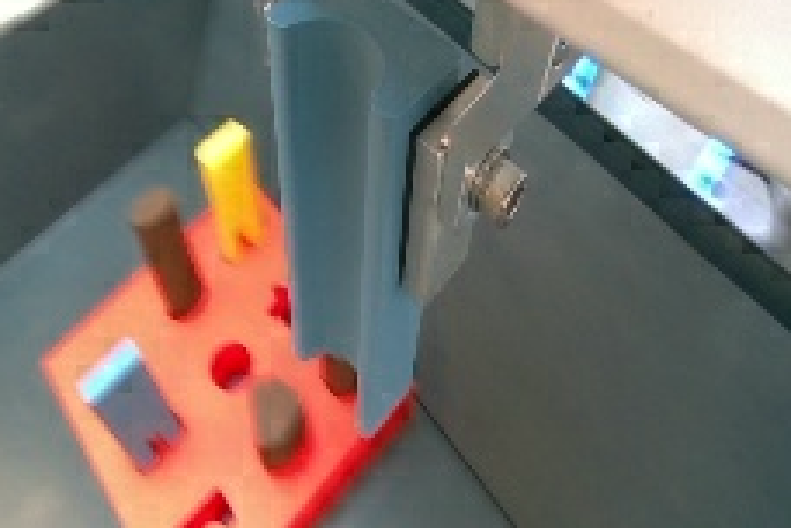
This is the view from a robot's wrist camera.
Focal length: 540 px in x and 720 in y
Would the yellow two-legged block at [227, 158] make it through a 8 cm-wide passage?
A. Yes
B. No
Answer: A
Depth reading at the yellow two-legged block at [227, 158]?
A. 42.8 cm
B. 24.4 cm
C. 13.9 cm
Answer: A
Tell me the distance between the camera and the bright red board at [213, 463].
A. 42.8 cm
B. 85.7 cm
Answer: A
